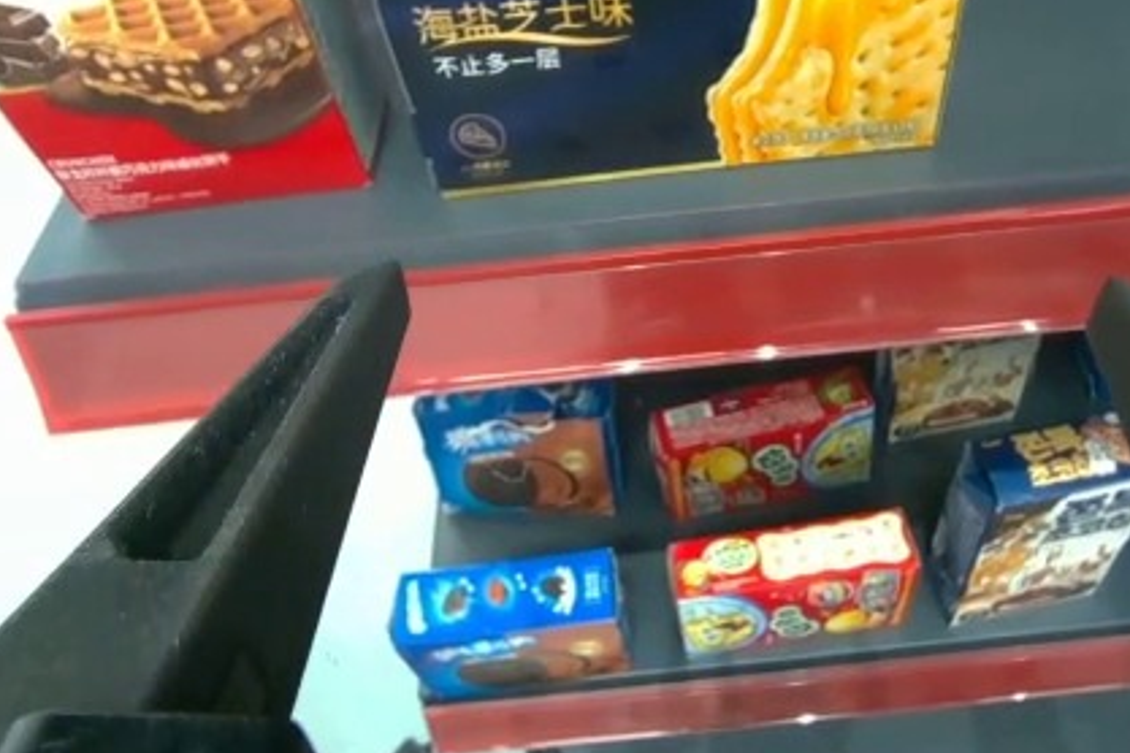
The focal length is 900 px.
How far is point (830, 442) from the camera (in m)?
0.567
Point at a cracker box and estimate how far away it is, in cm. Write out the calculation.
Position in the image: (667, 14)
Opposite edges: (383, 23), (955, 23)
Apparent size = 955 - 383 = 572 px
Physical size ≈ 14.8 cm
Depth = focal length × physical size / apparent size = 900 × 14.8 / 572 = 23.3 cm
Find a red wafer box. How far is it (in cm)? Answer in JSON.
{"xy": [109, 1], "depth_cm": 22.5}
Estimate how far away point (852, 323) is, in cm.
26.5
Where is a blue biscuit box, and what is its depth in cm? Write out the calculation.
Position in the image: (505, 624)
Opposite edges: (394, 640), (620, 612)
Apparent size = √((620 - 394)² + (640 - 612)²) = 228 px
Physical size ≈ 12.8 cm
Depth = focal length × physical size / apparent size = 900 × 12.8 / 228 = 50.5 cm
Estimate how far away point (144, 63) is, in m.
0.238
